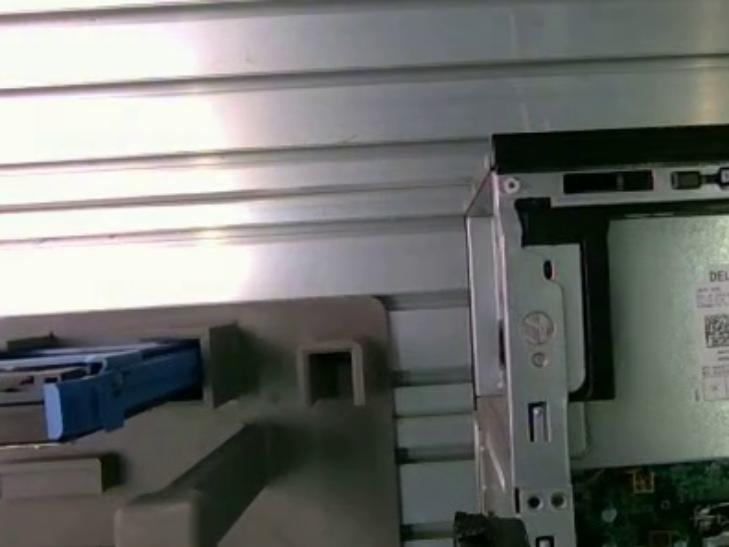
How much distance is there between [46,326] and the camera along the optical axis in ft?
1.293

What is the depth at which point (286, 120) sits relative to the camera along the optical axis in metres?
0.388

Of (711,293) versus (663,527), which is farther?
(663,527)

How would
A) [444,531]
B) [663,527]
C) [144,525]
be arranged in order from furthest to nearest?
1. [444,531]
2. [663,527]
3. [144,525]

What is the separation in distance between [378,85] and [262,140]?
0.067 meters

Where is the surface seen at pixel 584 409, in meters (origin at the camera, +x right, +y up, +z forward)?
(0.067, -0.041, 0.216)

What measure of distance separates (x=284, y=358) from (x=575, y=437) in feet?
0.643

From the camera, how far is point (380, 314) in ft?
1.242

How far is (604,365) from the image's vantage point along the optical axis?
0.205 meters

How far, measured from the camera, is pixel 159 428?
1.260 feet

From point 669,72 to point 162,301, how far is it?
0.962 feet

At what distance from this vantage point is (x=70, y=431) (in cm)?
22.7

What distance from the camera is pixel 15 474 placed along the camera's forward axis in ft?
1.254

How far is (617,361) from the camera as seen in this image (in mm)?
215

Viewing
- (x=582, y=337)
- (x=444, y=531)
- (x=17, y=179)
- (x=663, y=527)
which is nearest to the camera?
(x=582, y=337)

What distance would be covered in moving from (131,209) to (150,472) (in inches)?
5.34

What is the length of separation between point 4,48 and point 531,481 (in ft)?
1.170

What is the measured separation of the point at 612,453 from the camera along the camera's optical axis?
216 mm

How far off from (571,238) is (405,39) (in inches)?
8.42

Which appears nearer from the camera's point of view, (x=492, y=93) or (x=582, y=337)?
(x=582, y=337)

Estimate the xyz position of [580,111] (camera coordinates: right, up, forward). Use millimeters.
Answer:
(115, 86, 374)

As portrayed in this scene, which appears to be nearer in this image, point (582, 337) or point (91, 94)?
point (582, 337)

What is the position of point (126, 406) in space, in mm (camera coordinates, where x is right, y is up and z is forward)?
(-84, -47, 269)
